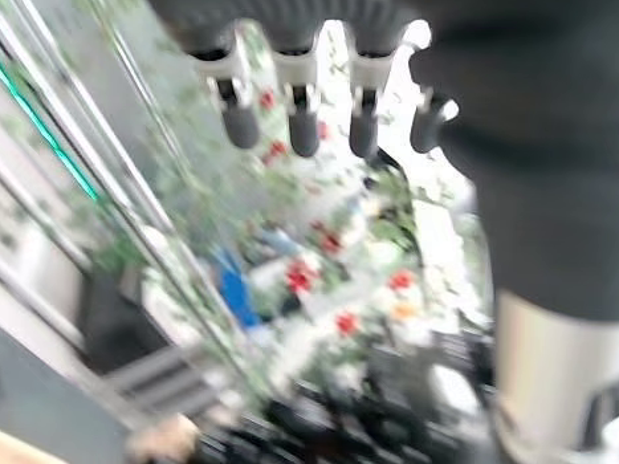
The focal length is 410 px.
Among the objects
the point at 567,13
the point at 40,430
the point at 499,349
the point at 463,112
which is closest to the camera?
the point at 567,13

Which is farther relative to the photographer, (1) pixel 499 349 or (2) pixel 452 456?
(2) pixel 452 456

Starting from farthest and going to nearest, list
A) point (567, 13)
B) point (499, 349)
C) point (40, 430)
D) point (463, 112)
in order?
point (40, 430) > point (499, 349) > point (463, 112) > point (567, 13)

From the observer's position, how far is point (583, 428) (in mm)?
94

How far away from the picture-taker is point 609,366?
0.08 metres

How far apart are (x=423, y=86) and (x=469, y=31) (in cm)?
2.1

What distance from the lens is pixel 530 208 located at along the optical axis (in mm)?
69

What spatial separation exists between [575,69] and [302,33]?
0.07 meters

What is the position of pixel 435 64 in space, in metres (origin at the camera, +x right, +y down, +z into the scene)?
(0.021, -0.028, 0.070)

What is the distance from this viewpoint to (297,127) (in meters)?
0.19

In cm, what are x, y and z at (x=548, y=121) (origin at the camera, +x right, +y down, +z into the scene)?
(3.5, -1.6, 5.9)

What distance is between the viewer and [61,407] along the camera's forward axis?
778 millimetres

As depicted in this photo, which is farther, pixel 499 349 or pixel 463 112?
pixel 499 349

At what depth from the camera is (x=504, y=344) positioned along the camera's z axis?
95 mm

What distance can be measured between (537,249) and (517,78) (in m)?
0.03

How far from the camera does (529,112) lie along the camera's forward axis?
0.196 feet

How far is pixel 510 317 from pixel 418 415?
20.2cm

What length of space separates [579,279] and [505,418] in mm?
59

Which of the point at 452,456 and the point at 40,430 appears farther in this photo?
the point at 40,430

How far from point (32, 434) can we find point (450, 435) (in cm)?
67.6

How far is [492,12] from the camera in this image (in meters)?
0.06

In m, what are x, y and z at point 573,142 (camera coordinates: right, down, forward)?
(0.038, -0.013, 0.058)

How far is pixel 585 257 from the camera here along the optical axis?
6.8 cm
